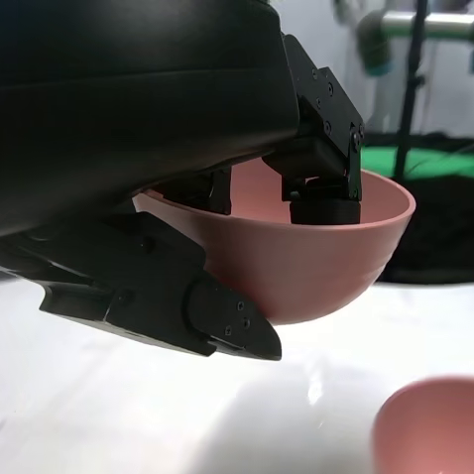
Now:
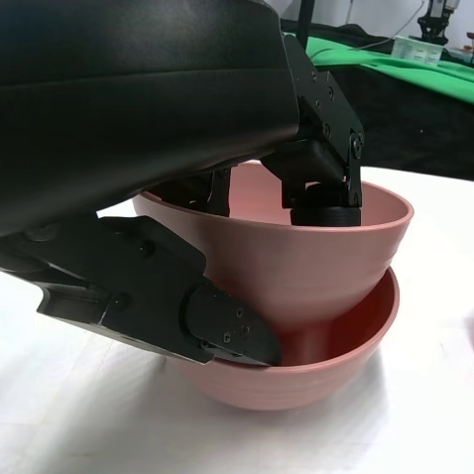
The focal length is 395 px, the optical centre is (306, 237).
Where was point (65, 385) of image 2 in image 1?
out of view
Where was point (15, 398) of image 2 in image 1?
out of view
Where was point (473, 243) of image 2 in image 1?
out of view
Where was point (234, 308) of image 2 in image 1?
on the gripper
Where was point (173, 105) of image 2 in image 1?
on the gripper
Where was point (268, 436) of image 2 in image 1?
out of view
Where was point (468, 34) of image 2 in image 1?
out of view
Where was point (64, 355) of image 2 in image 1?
out of view
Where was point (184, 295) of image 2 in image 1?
on the gripper
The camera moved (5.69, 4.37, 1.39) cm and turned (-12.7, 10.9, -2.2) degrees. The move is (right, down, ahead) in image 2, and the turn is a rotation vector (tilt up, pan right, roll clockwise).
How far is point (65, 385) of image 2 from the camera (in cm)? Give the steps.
In image 1: out of view, so can't triangulate
Depth ≈ 18.0 cm
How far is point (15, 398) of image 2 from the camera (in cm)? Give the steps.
In image 1: out of view, so can't triangulate
Depth ≈ 17.0 cm
